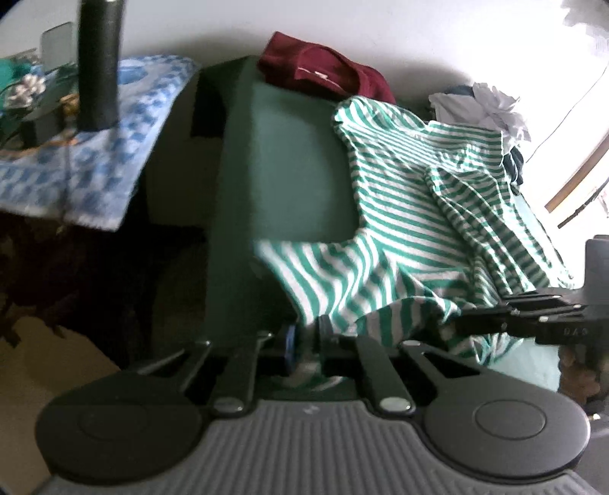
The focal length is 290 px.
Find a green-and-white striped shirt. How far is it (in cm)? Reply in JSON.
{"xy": [399, 213], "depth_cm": 33.0}
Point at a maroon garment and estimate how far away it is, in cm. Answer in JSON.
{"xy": [327, 68], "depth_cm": 45.8}
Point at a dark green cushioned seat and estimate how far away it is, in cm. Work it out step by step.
Position in the image: (289, 152)
Edge pixels: (216, 199), (353, 199)
Size in the image = 353 - 216 = 137 px
Physical size ≈ 14.9 cm
Depth = focal length * physical size / size in the image = 290 * 14.9 / 137 = 31.5 cm
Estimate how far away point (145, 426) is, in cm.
4.7
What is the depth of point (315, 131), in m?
0.381
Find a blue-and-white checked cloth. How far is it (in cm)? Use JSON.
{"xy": [106, 160], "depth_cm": 23.7}
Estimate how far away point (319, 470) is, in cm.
4.2
